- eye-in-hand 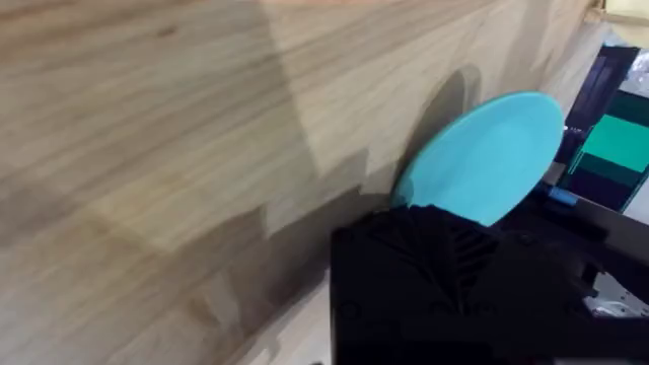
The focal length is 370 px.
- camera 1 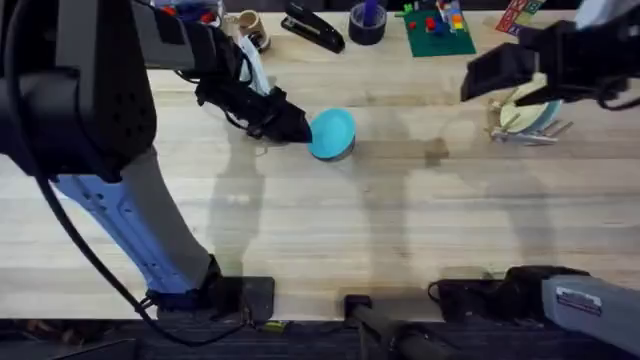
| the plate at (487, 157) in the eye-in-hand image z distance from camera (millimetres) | 204 |
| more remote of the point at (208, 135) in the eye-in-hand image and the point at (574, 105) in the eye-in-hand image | point at (574, 105) in the eye-in-hand image |
